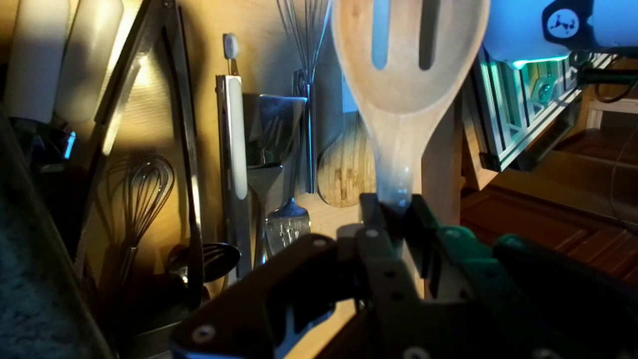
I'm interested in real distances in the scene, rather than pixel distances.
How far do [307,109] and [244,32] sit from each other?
0.106m

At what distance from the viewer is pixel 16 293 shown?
0.184m

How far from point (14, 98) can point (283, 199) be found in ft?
0.865

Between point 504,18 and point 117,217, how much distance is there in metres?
0.563

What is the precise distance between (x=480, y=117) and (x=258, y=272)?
24.14 inches

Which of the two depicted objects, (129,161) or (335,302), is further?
(129,161)

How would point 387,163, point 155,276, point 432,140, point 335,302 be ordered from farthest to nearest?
1. point 432,140
2. point 155,276
3. point 387,163
4. point 335,302

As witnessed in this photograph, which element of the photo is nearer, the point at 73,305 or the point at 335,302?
the point at 335,302

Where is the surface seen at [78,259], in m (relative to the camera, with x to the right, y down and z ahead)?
(-0.203, 0.066, 0.306)

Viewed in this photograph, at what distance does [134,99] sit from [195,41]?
7.9cm

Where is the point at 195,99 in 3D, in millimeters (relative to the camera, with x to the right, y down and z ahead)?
(-123, -79, 356)

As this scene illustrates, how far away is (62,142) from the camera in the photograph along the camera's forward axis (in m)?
0.302

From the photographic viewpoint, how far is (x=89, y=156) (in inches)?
12.20

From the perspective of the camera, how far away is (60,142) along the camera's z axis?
30.0 centimetres

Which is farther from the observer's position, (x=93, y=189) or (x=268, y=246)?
(x=268, y=246)

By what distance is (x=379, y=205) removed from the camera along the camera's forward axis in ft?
0.503

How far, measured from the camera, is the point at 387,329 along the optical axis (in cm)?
7.5

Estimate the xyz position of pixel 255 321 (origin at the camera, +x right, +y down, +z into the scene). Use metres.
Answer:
(-0.016, 0.034, 0.088)

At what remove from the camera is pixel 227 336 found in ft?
0.271

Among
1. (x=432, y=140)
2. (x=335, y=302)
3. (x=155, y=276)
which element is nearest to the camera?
(x=335, y=302)

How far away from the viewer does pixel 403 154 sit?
15.2 cm

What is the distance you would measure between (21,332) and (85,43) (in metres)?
0.220

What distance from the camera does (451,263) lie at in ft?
0.349
